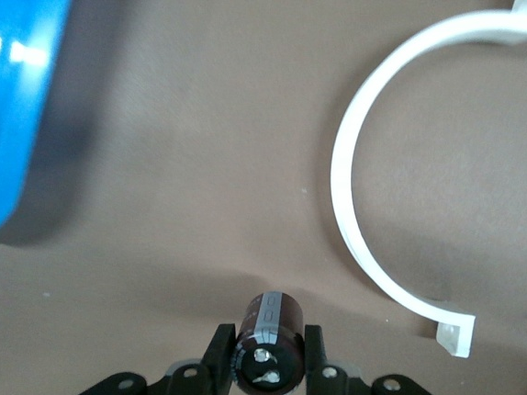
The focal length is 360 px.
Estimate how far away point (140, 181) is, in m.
0.198
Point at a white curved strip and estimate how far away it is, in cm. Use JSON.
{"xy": [523, 23], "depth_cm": 17.2}
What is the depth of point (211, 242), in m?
0.206
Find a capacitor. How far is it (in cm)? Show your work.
Location: (268, 354)
Edge pixels: (236, 345), (303, 345)
Size in the image = 303 - 236 = 67 px
Actual size ≈ 2.7 cm
Distance = focal length · actual size / size in the image = 360 · 2.7 / 67 = 14.5 cm
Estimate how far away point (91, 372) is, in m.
0.214
